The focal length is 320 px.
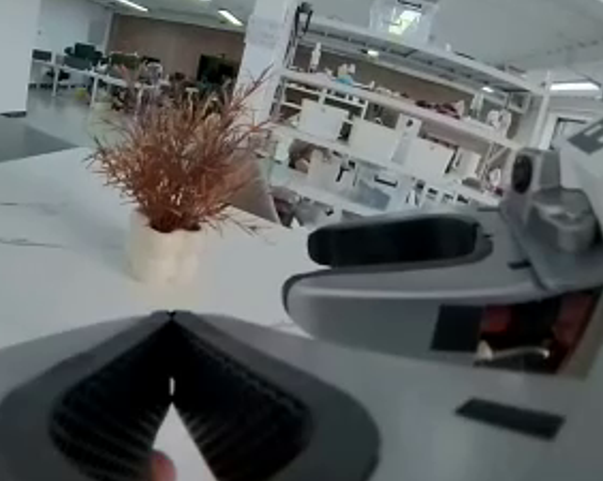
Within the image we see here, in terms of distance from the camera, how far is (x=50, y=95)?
372.5cm

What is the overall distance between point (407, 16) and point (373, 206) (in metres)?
1.373

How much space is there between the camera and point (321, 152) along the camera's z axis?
2.645m

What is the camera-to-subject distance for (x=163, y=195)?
0.323 meters

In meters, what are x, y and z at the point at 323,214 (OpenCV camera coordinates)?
(0.190, -0.212, 2.868)

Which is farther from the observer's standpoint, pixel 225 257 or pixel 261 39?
pixel 261 39

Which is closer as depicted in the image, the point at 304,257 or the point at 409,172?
the point at 304,257

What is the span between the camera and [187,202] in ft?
1.108

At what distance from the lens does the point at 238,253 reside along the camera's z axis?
1.811ft

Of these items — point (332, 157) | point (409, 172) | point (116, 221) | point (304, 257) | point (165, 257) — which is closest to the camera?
point (165, 257)

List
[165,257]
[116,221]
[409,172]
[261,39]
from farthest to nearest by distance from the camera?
1. [409,172]
2. [261,39]
3. [116,221]
4. [165,257]

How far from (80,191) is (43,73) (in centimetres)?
525.0

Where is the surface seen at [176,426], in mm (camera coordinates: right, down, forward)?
(-91, 162, 257)

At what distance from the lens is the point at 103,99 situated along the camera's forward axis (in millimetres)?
3811

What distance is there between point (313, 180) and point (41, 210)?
2.427 meters

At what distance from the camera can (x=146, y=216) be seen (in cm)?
35.9

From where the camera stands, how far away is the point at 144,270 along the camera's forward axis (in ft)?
1.238

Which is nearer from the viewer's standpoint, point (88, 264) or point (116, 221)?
point (88, 264)

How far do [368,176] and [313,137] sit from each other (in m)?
0.530

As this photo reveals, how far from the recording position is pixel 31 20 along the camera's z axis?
8.620ft

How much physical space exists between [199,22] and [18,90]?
3.006 m

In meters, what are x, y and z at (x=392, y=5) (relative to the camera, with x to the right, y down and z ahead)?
(0.742, -1.509, 1.950)

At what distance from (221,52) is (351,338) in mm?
4989
